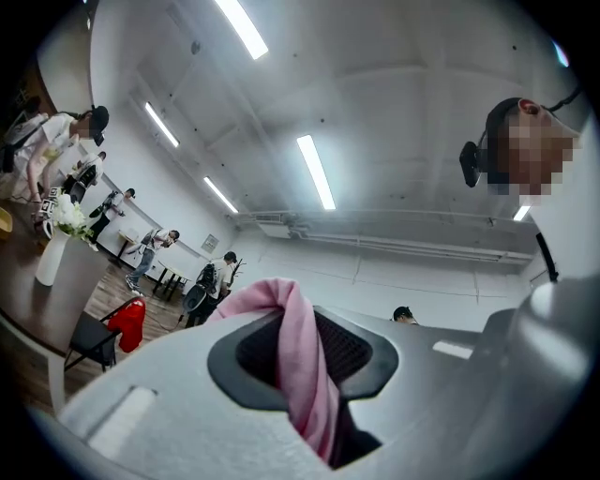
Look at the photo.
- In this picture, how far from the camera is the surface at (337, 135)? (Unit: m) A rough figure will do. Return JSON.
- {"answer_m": 2.04}
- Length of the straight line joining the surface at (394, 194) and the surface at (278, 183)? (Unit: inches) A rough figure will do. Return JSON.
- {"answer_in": 98}
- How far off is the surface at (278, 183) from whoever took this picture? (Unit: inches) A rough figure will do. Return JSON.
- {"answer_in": 119}
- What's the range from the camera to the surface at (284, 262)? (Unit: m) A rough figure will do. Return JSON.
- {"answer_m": 3.73}
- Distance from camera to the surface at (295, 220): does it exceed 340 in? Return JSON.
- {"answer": false}
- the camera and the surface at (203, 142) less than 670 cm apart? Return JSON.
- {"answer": true}
